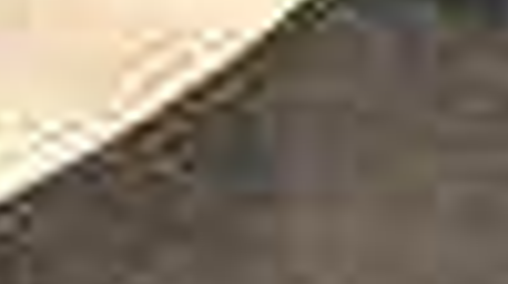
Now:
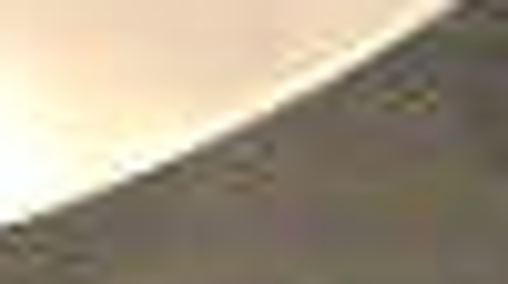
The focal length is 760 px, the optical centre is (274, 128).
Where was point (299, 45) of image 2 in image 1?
[194, 50]
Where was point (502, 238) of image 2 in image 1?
out of view
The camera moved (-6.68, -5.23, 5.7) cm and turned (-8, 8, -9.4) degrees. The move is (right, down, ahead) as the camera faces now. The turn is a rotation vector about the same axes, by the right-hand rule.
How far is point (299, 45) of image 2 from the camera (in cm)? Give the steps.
Match in image 1: (194, 50)
Lens distortion: small
With the camera's turn undone = (194, 50) rotated by (8, -8, 9.4) degrees = (105, -84)
Shift in x = 105 - 299 = -194 px
Pixels from centre = 105 - 274 = -169 px
Depth = (focal length × move right - pixels from centre × move ahead) / shift = (760 × (-6.68) - (-169) × 5.7) / (-194) = (-5076.8 - (-963.3)) / (-194) = -4113.5 / (-194) = 21.2 cm
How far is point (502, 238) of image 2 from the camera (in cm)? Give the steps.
Match in image 1: out of view, so can't triangulate
Depth ≈ 162.4 cm
